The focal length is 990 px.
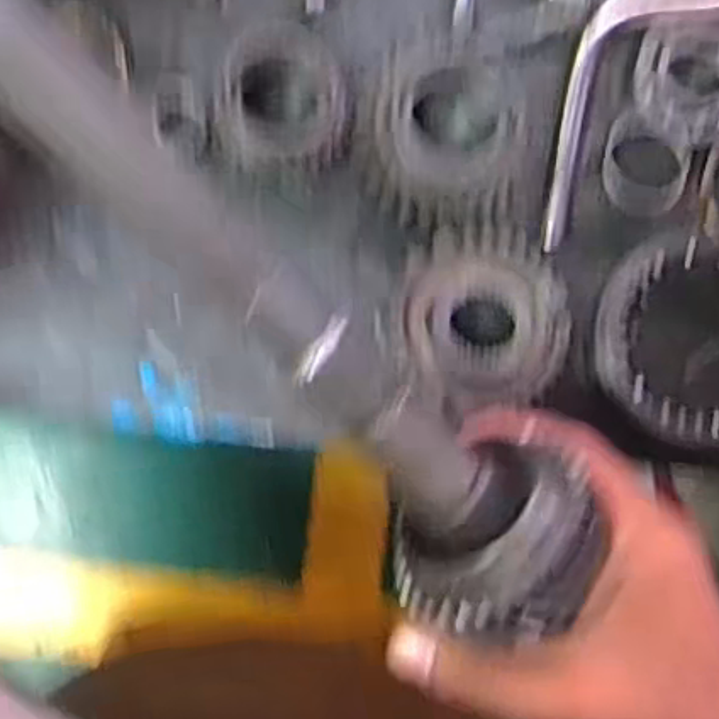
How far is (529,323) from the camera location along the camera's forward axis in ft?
1.26

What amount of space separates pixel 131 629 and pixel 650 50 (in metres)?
0.82

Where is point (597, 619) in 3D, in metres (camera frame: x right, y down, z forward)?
(0.073, 0.080, 0.307)

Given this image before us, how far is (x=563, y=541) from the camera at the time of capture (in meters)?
0.28

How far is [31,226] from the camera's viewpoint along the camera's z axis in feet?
1.25

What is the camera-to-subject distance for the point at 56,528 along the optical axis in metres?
1.07

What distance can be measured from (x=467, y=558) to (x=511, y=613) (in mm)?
19

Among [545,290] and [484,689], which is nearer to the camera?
[484,689]

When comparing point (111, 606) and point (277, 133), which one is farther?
point (111, 606)

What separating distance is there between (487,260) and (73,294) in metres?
0.16

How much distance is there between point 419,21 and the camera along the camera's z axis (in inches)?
15.72

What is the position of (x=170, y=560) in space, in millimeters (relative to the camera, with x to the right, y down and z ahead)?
(-210, 222, 1107)

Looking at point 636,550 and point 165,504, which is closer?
point 636,550

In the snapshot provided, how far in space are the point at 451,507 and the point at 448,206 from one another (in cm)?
14.3

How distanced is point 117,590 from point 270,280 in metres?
0.79

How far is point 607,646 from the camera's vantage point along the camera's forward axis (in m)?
0.30

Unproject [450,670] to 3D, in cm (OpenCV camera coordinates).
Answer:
(2.8, 9.5, 30.6)

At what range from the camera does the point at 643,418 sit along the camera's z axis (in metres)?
0.39

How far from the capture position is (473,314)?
0.38 metres

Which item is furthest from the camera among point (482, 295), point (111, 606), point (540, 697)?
point (111, 606)

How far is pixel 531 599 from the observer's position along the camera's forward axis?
280 mm

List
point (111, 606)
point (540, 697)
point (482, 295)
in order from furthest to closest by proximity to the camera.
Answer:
1. point (111, 606)
2. point (482, 295)
3. point (540, 697)

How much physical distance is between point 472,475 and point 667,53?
0.711 feet
